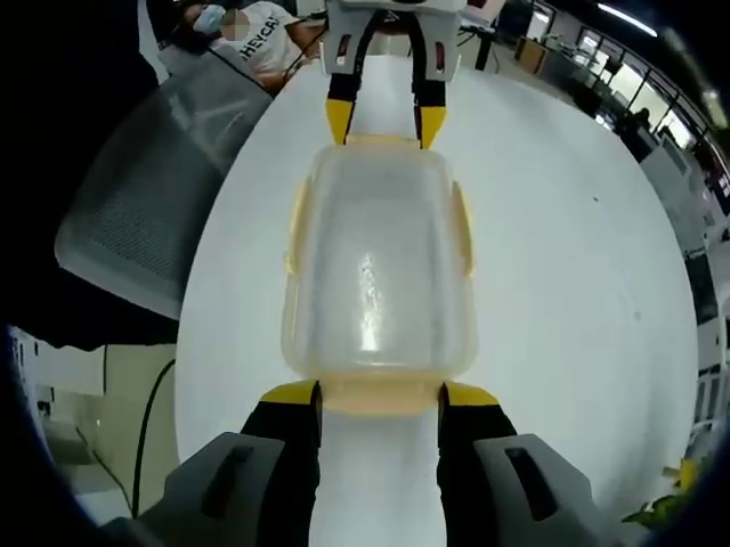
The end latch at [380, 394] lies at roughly 11.1cm from the camera.
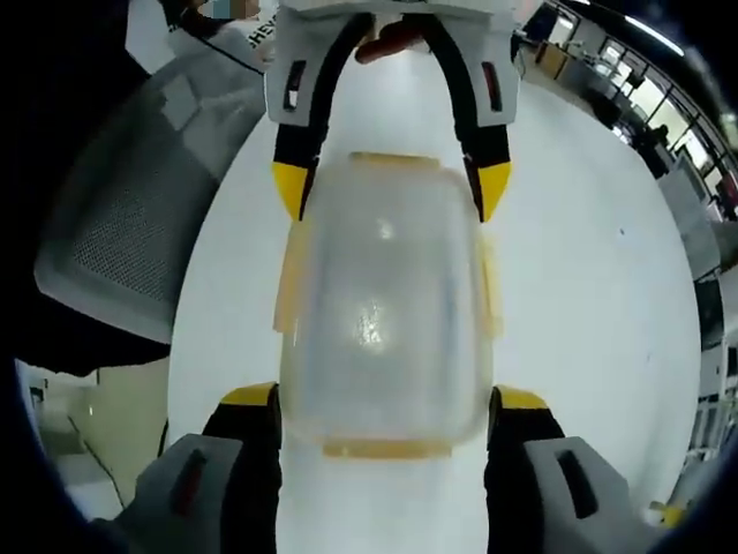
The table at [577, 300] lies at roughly 20.0cm from the camera.
